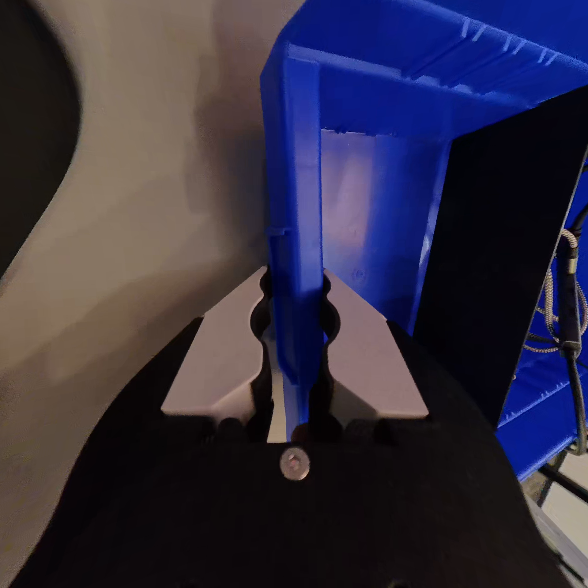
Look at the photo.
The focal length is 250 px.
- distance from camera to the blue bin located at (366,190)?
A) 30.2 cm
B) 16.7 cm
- B
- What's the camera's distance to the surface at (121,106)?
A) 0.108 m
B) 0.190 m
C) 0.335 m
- A
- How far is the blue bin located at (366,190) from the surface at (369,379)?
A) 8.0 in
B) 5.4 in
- B
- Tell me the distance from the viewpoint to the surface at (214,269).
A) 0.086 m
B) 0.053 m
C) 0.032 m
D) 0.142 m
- D
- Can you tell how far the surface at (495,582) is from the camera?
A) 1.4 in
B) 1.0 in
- A
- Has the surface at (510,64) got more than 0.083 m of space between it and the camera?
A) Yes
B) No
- A
